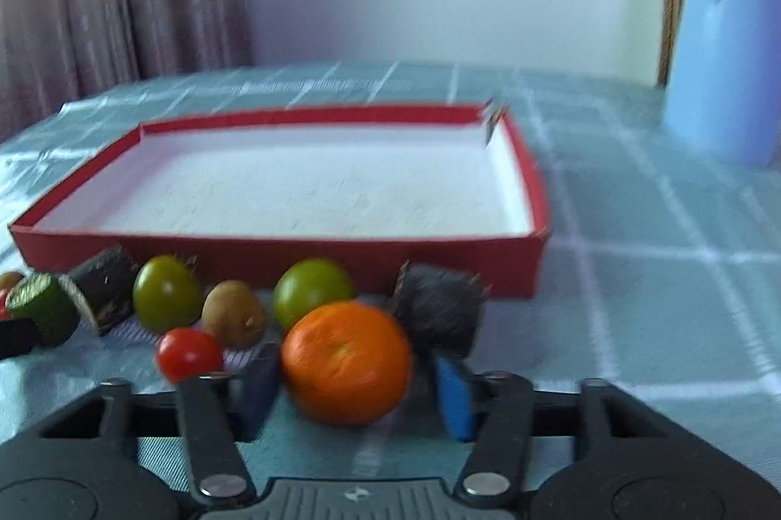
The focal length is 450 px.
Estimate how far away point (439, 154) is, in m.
0.34
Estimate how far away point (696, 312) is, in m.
0.18
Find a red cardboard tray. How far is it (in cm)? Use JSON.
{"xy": [382, 186], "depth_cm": 29.9}
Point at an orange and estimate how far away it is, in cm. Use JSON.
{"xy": [345, 356], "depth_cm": 13.9}
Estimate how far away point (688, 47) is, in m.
0.34
